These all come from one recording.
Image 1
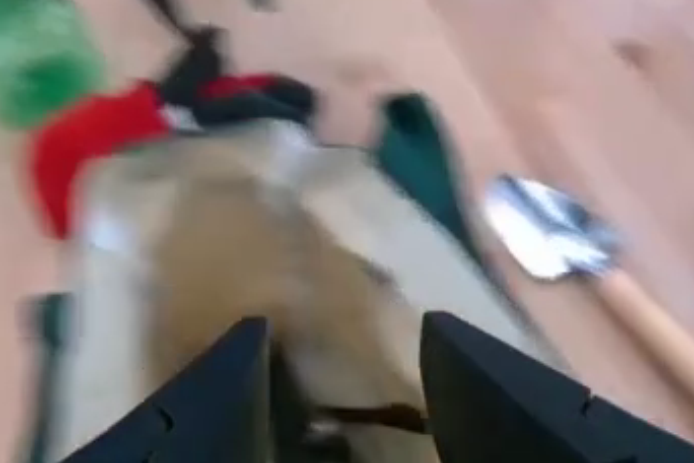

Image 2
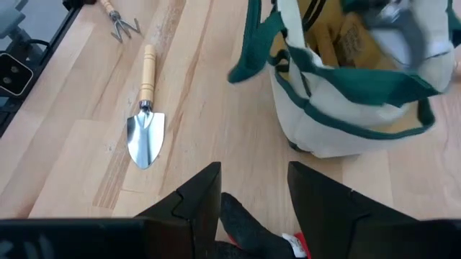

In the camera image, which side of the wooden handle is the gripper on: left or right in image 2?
right
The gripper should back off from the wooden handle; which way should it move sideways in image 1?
left
